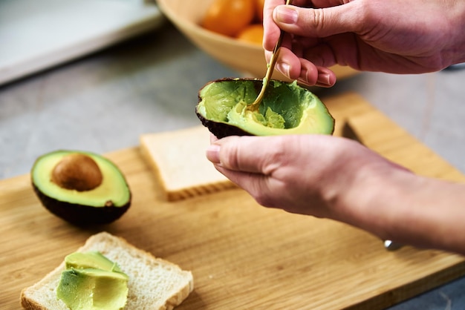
(1) Where along the depth axis is the slice of bread near (183,162), counting from the camera in cm? Tell me briefly.
Solution: Around 83.7 cm.
(2) Can you tell how far the surface at (181,167) is from the camera in cm? Tell me briefly.
Solution: Around 82.8 cm.
(3) How much farther into the scene does the surface at (334,242) lie than the avocado half near (270,113) in cm? Tell me briefly.
Solution: 10.2 cm.
(4) I'd like the distance from the camera to the avocado shell near (271,94). (in cm) Tell me briefly.
Solution: About 65.6 cm from the camera.
(5) From this vantage point, how far off is the surface at (461,25) in cm? Tell me briefly.
Solution: Somewhere near 71.4 cm.
(6) Give the depth of the surface at (292,265) relative to the camera. (in cm) Answer in a sentence.
Solution: The depth is 72.4 cm.
(7) Kindly provide the distance between the slice of bread near (183,162) and the avocado half near (270,113). (in cm) Tell me briefly.
Solution: Looks like 21.0 cm.
